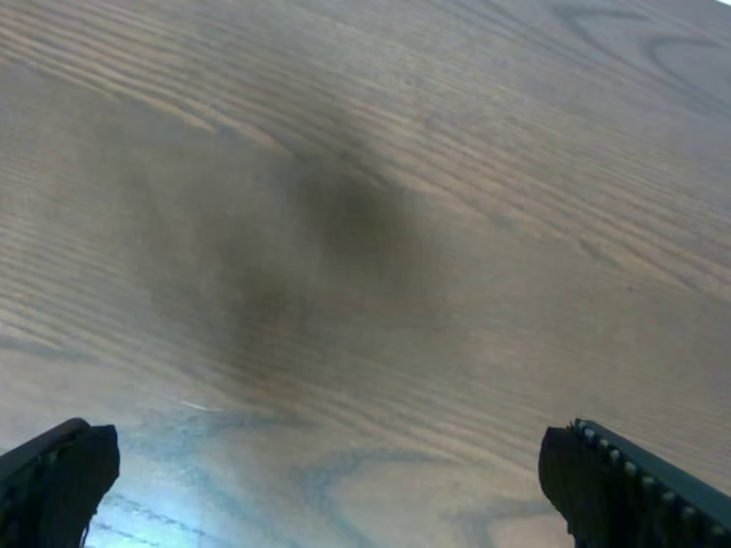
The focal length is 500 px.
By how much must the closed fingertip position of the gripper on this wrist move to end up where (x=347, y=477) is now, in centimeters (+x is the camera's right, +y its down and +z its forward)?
(-0.4, 9.6, 22.0)

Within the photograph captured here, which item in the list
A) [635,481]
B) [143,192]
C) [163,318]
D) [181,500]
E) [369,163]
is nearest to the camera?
[635,481]

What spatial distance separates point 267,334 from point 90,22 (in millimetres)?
278

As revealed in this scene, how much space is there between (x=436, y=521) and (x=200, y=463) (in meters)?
0.155

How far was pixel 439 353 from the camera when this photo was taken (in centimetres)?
35.5

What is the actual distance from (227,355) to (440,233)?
0.182 meters

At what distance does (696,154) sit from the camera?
47.5 centimetres

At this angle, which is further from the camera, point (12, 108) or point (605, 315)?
point (605, 315)

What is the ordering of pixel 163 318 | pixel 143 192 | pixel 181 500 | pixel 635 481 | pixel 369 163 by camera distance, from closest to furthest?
pixel 635 481
pixel 181 500
pixel 163 318
pixel 143 192
pixel 369 163

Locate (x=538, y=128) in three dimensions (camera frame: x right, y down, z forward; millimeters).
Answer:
(149, -126, 439)

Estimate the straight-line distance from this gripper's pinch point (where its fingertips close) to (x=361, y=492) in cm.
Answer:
24.4

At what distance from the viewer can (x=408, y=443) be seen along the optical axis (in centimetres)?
33.1

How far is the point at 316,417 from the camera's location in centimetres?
32.1

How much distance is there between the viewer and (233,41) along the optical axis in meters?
0.390

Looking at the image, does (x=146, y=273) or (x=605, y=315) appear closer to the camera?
(x=146, y=273)

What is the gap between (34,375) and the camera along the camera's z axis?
286mm

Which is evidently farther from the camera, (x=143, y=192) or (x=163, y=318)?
(x=143, y=192)

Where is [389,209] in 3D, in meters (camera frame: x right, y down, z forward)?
(0.017, -0.049, 0.379)

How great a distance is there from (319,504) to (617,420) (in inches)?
8.93

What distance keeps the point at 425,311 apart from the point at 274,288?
0.110 meters

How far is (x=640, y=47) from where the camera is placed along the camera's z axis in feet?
1.645

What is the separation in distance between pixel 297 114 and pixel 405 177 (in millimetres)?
98

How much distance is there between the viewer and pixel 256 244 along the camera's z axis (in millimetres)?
345

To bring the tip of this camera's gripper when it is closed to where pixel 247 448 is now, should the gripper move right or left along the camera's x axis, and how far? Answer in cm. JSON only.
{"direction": "left", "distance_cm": 6.7}

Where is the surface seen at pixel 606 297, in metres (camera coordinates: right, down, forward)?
(0.190, 0.019, 0.403)

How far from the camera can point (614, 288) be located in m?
0.408

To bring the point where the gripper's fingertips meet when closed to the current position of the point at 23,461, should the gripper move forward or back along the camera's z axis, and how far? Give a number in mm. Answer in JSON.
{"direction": "back", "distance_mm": 23}
